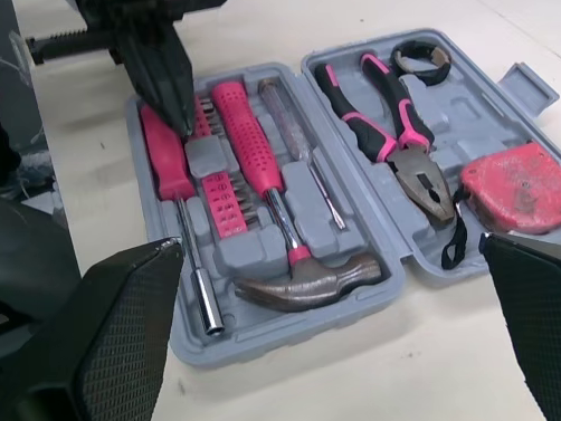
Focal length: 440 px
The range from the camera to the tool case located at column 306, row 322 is 212 millimetres.
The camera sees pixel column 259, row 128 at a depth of 294 millimetres.
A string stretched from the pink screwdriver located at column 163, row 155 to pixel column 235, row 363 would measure 132 millimetres.
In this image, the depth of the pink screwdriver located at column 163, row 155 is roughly 273 millimetres.
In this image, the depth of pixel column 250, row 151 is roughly 277 millimetres.
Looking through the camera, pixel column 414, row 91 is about 312 millimetres away.
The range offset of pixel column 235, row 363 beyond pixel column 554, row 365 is 142 millimetres.
